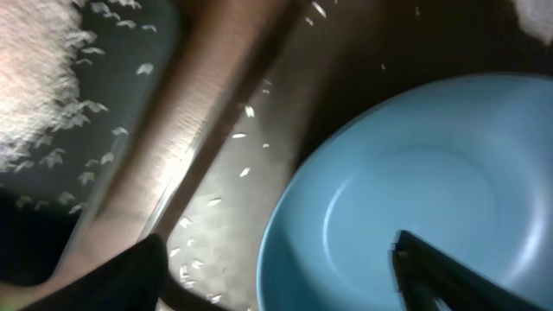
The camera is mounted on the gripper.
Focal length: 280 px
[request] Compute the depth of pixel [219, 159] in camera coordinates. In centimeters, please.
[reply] 17.3 centimeters
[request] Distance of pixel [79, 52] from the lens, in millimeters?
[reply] 154 millimeters
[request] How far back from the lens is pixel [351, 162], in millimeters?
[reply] 175 millimeters
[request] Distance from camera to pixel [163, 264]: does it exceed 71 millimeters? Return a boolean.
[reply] True
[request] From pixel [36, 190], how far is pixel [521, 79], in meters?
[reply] 0.297 meters
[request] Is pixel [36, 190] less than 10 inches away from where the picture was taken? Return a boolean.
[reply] True
